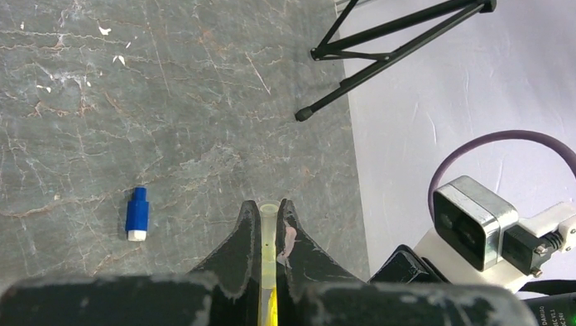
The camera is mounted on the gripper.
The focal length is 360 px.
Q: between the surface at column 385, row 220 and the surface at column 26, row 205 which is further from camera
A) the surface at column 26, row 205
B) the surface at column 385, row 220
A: B)
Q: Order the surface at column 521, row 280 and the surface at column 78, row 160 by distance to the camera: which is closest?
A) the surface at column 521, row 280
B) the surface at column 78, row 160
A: A)
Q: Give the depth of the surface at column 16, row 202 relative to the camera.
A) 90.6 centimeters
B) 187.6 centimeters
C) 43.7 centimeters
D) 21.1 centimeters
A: D)
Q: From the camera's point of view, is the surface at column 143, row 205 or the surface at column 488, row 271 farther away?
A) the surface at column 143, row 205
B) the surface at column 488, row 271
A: A)
